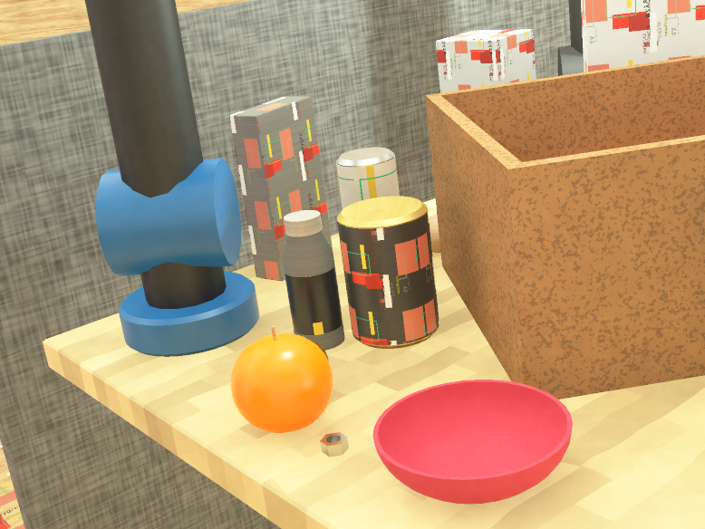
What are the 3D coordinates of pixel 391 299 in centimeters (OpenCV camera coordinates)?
(3.1, 2.8, 77.8)

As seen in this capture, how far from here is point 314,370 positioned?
66.4 centimetres

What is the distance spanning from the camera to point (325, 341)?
2.652 feet

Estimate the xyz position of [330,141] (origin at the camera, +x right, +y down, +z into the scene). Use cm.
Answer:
(-3.0, -16.5, 131.6)

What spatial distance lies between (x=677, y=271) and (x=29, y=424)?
0.772 metres

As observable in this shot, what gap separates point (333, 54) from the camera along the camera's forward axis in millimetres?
1292

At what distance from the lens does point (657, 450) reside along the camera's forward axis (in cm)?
60.7

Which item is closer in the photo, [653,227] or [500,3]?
[653,227]

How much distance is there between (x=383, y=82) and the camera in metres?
1.355

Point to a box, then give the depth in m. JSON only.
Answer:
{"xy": [277, 175], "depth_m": 0.958}

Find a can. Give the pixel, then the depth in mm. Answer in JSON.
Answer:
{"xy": [389, 271], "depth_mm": 770}

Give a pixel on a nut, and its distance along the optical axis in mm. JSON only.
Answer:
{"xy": [334, 444], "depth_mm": 647}

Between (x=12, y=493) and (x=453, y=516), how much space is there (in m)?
1.940

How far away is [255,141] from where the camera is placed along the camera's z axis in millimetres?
936

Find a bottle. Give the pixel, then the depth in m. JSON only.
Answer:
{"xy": [312, 280], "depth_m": 0.789}

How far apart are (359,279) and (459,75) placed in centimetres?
31.3

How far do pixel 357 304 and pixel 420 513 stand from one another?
249 mm

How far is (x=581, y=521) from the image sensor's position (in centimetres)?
54.9

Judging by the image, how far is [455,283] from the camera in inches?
35.50

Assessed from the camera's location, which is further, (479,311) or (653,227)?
(479,311)

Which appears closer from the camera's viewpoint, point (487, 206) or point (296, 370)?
point (296, 370)
